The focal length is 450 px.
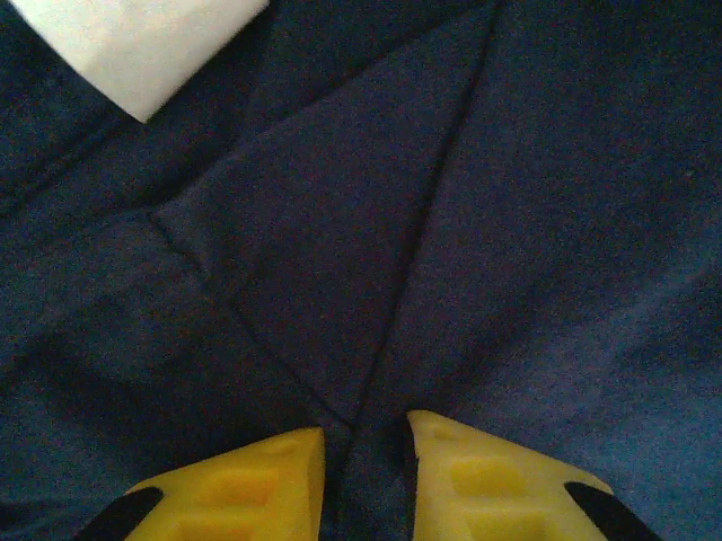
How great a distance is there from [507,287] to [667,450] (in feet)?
0.20

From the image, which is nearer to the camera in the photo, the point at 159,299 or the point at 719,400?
the point at 159,299

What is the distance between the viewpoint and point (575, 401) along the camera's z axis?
0.316 ft

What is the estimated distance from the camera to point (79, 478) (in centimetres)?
8.9

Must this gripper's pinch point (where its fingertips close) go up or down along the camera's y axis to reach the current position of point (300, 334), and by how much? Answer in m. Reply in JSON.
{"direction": "up", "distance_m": 0.022}

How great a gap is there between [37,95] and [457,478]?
0.284 ft

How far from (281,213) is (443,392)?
0.163 ft

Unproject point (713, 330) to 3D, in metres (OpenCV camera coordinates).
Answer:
(0.076, 0.013, 0.094)

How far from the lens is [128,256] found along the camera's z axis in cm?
7.5

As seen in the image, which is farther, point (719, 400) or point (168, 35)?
point (719, 400)

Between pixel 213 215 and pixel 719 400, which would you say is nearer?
pixel 213 215

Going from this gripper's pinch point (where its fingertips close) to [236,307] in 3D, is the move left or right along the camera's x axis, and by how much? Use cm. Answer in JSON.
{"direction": "left", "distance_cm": 2.4}

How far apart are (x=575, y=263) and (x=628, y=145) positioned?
23 mm

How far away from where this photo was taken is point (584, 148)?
3.16 inches

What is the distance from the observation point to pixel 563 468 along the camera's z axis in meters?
0.07

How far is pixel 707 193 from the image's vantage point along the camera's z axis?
0.08m

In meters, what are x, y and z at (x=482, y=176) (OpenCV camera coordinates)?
(0.023, -0.017, 0.079)

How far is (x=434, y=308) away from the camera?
85 mm

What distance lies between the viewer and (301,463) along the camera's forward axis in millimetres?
72

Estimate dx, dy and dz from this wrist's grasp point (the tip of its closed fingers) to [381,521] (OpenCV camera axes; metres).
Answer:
(0.005, 0.023, 0.009)

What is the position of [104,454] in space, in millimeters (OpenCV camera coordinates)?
(-51, 37, 89)

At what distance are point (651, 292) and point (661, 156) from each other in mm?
26

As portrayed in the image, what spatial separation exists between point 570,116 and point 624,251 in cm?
2.9

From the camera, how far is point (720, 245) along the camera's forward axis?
0.09m

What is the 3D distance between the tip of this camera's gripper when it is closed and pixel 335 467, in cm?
1.1
